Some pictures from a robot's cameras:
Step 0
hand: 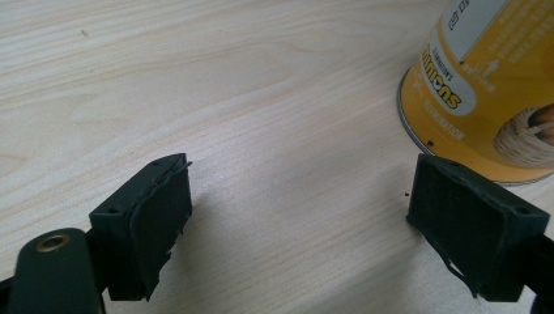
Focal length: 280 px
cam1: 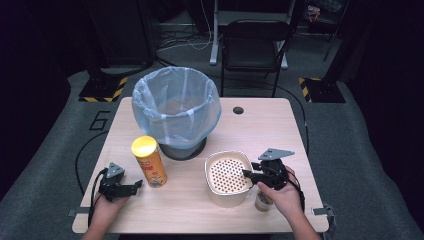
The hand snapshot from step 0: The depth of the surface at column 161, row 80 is 13.7 centimetres.
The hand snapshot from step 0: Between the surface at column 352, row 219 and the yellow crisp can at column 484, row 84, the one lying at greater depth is the surface at column 352, row 219.
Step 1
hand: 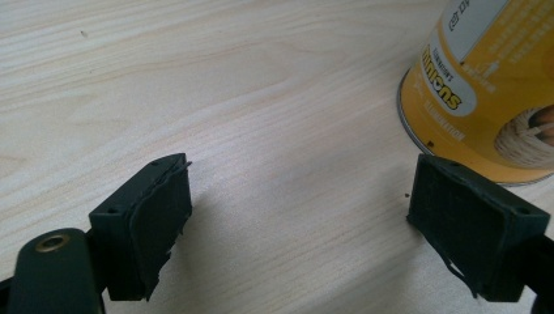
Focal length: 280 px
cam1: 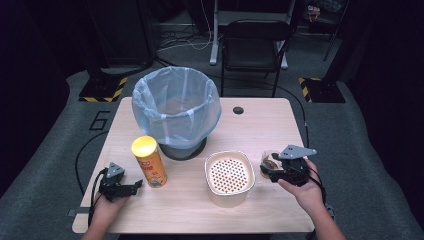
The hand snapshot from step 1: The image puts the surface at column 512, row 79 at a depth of 7.7 centimetres.
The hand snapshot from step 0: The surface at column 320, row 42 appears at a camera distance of 14.8 centimetres.
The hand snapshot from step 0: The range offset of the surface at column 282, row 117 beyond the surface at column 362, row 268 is 2.9 centimetres.
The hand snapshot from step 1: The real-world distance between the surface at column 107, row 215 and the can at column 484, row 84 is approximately 10.7 centimetres.
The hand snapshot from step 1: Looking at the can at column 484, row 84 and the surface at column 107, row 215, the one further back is the can at column 484, row 84.
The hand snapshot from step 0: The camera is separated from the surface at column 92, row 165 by 11.6 centimetres.
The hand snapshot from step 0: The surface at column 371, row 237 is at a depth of 10.2 centimetres.
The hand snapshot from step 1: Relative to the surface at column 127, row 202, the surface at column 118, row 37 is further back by 8.5 centimetres.
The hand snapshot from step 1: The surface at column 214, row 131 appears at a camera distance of 12.3 centimetres.
